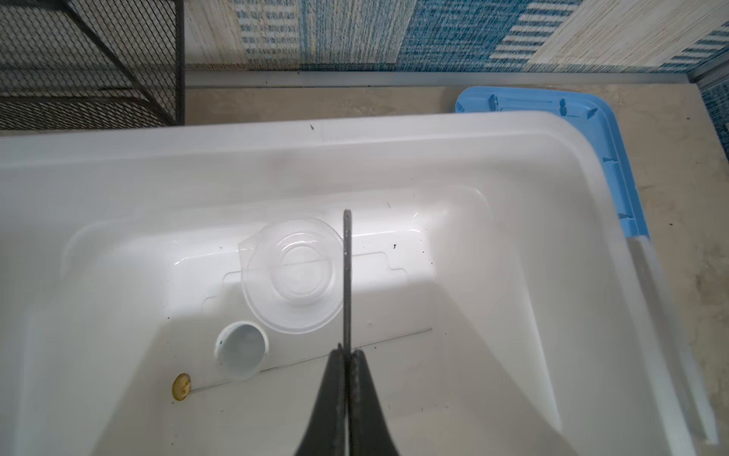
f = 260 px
Point column 124, row 291 appears at a camera distance of 19.2 cm.
Seen from the camera, point column 103, row 269 lies at a depth of 17.4 cm.
Point column 139, row 238 has a depth from the camera of 19.7 cm.
The range from the camera to point column 130, row 232 is 18.5 cm.
